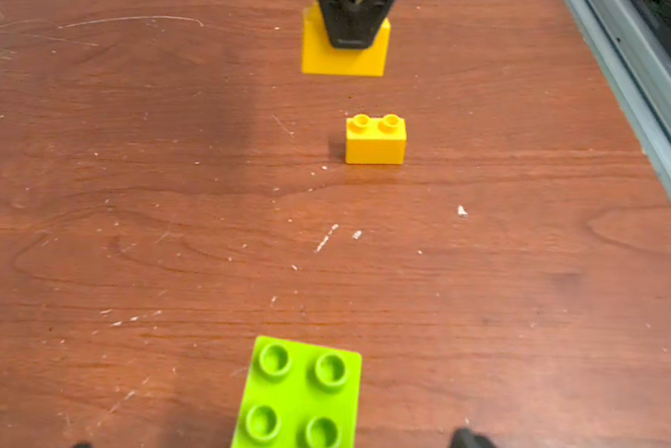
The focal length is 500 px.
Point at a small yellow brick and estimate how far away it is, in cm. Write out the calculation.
Pixel: (376, 139)
Opposite edges: (346, 139), (406, 139)
Apparent size = 406 - 346 = 60 px
Real size ~ 3.1 cm
Depth = focal length * real size / apparent size = 500 * 3.1 / 60 = 25.8 cm
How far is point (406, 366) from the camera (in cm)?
20.8
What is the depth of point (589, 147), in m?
0.27
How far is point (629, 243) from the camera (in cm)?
23.7
